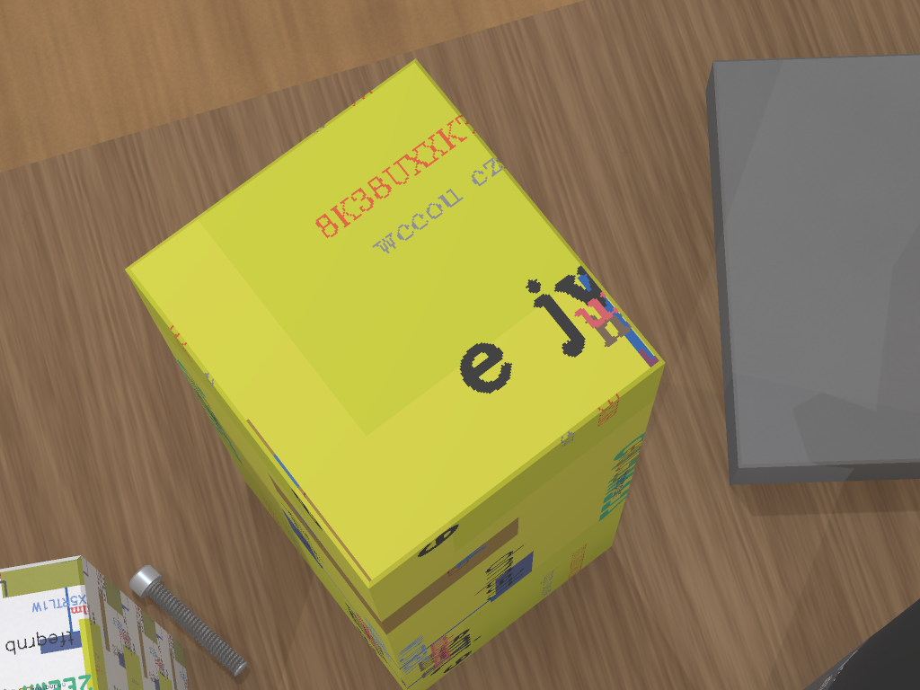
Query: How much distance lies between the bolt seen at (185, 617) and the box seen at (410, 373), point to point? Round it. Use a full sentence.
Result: A straight line from the bolt seen at (185, 617) to the box seen at (410, 373) would be 8 inches long.
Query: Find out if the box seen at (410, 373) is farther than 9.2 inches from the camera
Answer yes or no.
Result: Yes.
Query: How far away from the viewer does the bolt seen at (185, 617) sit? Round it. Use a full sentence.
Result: From where the picture was taken, the bolt seen at (185, 617) is about 23 inches away.
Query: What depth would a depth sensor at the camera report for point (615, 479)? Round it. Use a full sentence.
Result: From the look of it, point (615, 479) is 19 inches from the camera.
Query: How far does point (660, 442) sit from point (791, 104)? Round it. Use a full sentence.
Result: The real-world distance between point (791, 104) and point (660, 442) is approximately 4 inches.
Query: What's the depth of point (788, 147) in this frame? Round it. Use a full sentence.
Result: Point (788, 147) is at a depth of 23 inches.
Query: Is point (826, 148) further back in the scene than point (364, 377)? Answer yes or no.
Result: Yes.
